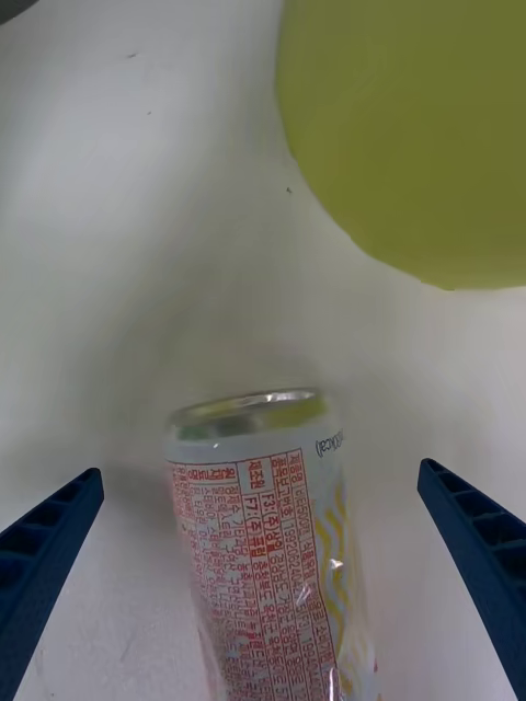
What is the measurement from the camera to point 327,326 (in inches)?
6.33

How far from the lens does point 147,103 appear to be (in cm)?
15.0

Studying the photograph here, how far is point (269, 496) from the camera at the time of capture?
4.01 inches

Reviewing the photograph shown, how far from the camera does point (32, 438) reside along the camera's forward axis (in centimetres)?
14.1

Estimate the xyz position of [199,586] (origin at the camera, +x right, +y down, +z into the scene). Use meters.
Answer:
(-0.016, 0.061, 0.110)

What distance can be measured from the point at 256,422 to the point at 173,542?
0.073m

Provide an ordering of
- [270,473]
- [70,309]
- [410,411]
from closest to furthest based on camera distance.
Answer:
[270,473] < [70,309] < [410,411]

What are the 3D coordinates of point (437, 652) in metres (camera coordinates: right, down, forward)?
(0.069, 0.118, 0.167)

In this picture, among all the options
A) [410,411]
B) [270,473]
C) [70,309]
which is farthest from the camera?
[410,411]

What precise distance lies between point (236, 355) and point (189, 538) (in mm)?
65

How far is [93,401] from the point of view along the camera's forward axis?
14.5 cm

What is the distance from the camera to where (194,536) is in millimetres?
109

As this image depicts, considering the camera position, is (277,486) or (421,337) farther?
(421,337)

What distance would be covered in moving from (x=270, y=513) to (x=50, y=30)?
17.1 centimetres

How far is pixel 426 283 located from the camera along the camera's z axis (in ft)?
0.551

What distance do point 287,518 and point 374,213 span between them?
4.32 inches

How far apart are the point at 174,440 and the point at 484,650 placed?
159 millimetres

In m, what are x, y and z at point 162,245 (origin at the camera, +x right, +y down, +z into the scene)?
(-0.035, -0.037, 0.150)

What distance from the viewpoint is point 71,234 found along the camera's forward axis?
14.5 centimetres

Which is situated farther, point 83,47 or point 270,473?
point 83,47

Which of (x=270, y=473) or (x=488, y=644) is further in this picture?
(x=488, y=644)

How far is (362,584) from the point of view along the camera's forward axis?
0.162 m
